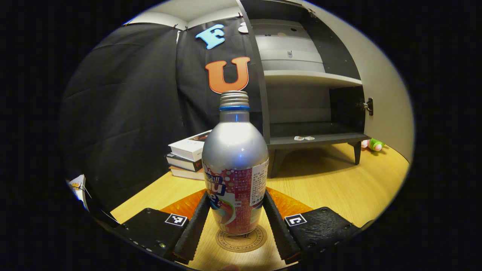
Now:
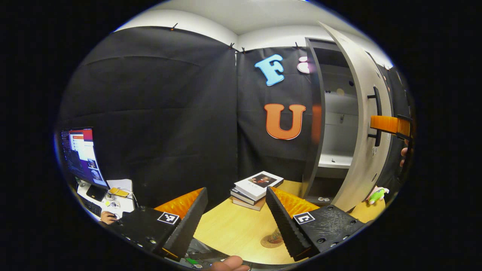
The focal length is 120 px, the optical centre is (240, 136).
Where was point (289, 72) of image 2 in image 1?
[231, 35]
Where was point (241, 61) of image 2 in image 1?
[183, 36]
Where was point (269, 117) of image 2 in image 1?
[211, 75]
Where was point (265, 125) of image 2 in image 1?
[208, 83]
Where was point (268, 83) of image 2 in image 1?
[208, 47]
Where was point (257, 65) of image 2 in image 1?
[198, 36]
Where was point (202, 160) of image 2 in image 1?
[143, 136]
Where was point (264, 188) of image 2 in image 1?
[204, 141]
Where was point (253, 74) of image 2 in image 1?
[194, 43]
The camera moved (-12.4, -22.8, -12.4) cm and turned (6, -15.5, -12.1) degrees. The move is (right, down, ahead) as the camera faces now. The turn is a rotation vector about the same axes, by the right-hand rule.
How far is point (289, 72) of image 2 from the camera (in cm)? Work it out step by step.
Match in image 1: (231, 35)
Lens distortion: too large to triangulate
Estimated depth ≈ 78.6 cm
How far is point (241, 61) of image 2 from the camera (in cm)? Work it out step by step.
Match in image 1: (183, 36)
Lens distortion: too large to triangulate
Estimated depth ≈ 95.4 cm
